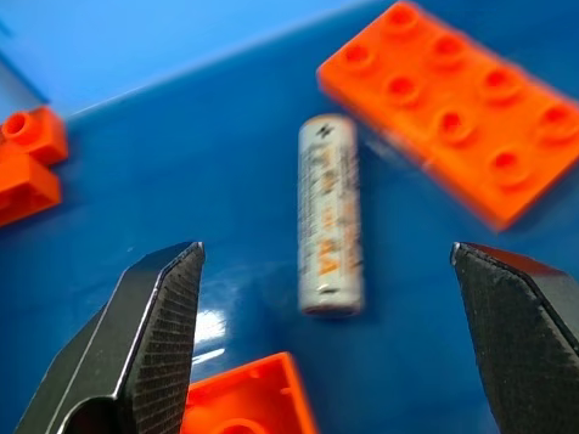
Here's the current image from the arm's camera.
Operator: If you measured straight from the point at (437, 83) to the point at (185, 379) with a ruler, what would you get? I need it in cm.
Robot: 10.3 cm.
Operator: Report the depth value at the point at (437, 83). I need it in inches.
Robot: 5.3 in.
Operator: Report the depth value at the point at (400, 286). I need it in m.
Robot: 0.124 m.
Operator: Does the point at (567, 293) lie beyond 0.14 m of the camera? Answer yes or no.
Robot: No.
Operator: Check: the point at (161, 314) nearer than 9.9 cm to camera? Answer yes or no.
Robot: Yes.
